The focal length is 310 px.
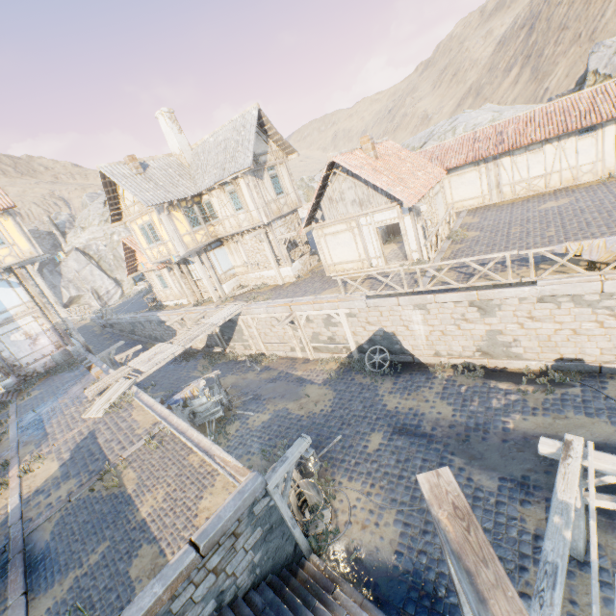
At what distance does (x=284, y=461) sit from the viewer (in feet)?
24.1

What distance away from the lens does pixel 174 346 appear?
15.9 meters

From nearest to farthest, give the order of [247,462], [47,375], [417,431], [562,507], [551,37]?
[562,507] → [417,431] → [247,462] → [47,375] → [551,37]

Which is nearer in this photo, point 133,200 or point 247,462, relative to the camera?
point 247,462

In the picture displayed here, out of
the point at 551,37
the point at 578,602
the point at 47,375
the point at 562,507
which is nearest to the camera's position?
the point at 562,507

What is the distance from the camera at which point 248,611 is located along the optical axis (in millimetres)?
6207

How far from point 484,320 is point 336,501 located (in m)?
7.98

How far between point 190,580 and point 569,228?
17.0m

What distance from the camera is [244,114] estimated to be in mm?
17578

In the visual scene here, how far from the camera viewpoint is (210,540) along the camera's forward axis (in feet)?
19.6

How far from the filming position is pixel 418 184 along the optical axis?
1513cm

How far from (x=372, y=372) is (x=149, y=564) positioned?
10.3 metres

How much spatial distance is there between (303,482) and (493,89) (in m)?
74.9

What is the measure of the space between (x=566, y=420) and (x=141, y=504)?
11.7m

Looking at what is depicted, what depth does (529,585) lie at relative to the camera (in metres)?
6.22

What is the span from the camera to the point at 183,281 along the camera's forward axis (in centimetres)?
2223

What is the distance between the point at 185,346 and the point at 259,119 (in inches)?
533

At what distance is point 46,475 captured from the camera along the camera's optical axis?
31.8ft

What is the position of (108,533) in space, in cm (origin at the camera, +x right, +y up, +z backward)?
(-446, -504, -688)

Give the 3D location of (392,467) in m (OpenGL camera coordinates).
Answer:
(2.62, -4.95, -9.57)

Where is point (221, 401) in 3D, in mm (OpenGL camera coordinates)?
(-4016, -4375, -14359)

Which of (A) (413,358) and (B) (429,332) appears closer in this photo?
(B) (429,332)

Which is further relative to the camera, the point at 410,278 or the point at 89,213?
the point at 89,213
